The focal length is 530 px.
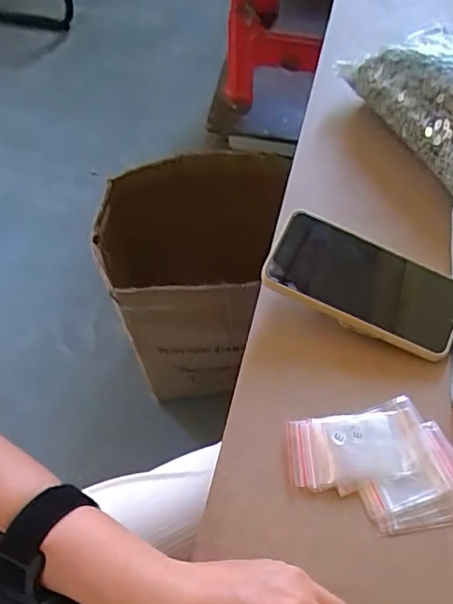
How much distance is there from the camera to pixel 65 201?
5.280ft

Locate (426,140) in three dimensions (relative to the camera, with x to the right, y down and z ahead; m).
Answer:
(0.182, -0.131, 0.509)

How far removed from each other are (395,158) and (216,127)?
46.68 inches

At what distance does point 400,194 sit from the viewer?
0.51m

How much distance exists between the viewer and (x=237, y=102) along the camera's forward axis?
1.72 m

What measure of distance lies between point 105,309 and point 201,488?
98.1 cm

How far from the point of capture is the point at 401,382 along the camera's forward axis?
0.40m

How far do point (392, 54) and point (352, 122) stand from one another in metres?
0.06

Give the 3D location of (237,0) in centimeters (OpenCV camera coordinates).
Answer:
(6.0, -69.6, 163.2)

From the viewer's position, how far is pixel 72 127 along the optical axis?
1.82 metres

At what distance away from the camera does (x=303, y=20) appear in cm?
191.3

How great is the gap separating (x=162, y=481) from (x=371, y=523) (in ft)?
0.58

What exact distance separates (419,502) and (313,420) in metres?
0.10

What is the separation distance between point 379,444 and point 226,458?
0.11 meters

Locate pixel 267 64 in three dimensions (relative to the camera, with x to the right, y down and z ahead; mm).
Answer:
(133, -556, 1608)

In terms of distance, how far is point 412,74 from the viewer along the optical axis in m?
0.52

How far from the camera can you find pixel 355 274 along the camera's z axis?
43.9cm

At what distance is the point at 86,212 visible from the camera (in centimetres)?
155.8
